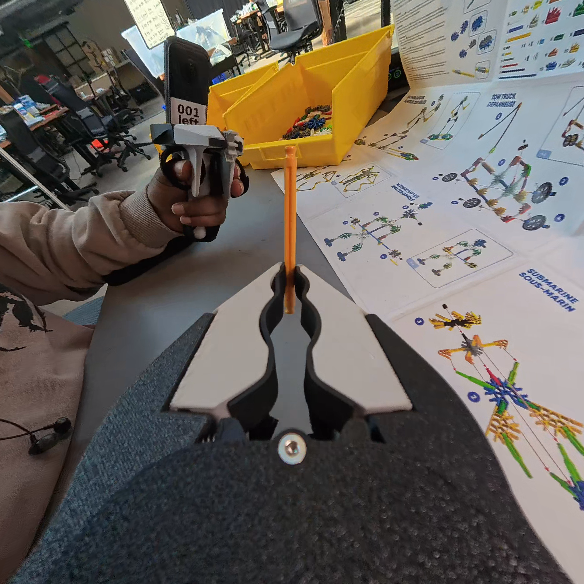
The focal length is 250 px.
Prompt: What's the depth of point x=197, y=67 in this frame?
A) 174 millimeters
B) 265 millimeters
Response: B

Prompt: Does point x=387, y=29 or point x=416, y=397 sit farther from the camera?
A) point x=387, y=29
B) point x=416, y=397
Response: A

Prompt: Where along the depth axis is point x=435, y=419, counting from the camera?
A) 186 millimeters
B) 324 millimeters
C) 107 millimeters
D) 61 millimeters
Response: D

